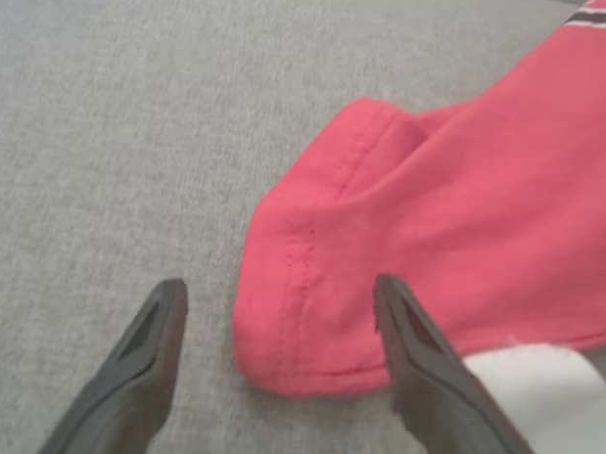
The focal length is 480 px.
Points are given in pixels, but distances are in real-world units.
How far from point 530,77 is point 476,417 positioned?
136 mm

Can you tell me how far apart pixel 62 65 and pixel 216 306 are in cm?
12.3

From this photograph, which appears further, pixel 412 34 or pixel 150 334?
pixel 412 34

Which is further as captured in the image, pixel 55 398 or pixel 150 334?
pixel 55 398

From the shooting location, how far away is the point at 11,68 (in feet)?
0.580

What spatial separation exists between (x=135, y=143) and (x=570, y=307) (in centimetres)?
13.8

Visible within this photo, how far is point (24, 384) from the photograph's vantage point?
0.105 meters

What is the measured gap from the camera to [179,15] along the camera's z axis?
22.0 cm

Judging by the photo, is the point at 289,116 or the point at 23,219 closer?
the point at 23,219

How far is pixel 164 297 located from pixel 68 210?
6.3 centimetres

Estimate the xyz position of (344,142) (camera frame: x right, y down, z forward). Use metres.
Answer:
(0.013, -0.026, 0.152)

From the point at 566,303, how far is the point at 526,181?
36mm

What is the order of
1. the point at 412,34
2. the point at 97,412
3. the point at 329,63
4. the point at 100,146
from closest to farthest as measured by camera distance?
1. the point at 97,412
2. the point at 100,146
3. the point at 329,63
4. the point at 412,34

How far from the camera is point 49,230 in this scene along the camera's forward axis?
13.1 centimetres

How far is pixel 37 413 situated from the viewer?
0.102m

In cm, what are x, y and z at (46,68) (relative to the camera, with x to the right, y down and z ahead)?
(-9.8, -6.1, 18.0)

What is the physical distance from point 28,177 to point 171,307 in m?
0.084

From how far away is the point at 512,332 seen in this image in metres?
0.119

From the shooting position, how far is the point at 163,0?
0.752 ft

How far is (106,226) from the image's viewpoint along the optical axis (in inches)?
5.32

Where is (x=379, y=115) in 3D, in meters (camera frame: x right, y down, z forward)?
(0.025, -0.036, 0.157)

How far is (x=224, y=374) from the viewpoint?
0.116 meters

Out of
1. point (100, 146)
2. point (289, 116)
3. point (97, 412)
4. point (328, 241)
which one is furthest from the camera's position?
point (289, 116)
